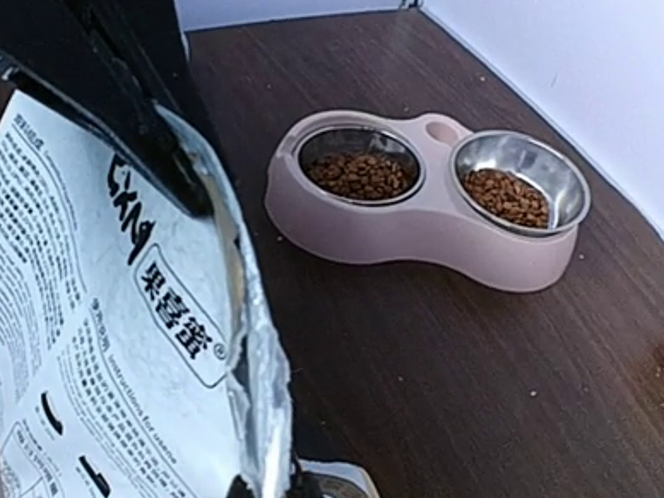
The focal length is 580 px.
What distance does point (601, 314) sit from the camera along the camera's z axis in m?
0.514

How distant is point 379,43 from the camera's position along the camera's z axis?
2.519 feet

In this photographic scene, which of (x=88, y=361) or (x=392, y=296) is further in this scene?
(x=392, y=296)

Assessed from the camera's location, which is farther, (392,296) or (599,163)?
(599,163)

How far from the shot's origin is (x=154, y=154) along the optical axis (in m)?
0.125

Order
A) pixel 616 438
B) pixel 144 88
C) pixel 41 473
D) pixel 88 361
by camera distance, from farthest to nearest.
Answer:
pixel 616 438 > pixel 41 473 > pixel 88 361 > pixel 144 88

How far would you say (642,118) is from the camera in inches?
24.30

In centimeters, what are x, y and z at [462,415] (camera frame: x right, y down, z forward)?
(10.0, 12.6, 42.3)

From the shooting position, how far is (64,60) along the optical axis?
10.4cm

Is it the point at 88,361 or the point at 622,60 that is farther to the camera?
the point at 622,60

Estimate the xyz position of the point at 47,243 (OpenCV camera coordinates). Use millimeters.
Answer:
(-104, 0, 194)

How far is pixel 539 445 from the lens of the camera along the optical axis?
41.6cm

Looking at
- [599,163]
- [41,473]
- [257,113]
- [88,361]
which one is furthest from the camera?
[599,163]

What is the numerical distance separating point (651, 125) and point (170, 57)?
65.2 centimetres

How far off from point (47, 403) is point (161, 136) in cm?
12.8

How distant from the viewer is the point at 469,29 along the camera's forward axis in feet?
2.707

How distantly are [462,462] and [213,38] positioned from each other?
0.579m

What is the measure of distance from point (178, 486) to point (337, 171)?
0.401 metres

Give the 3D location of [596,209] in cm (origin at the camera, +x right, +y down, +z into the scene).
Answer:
(30.2, -3.8, 61.6)

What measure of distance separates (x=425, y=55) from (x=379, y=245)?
0.388m

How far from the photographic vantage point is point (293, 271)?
0.485 meters

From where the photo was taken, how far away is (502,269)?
0.501 meters

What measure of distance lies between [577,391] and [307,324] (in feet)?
0.773
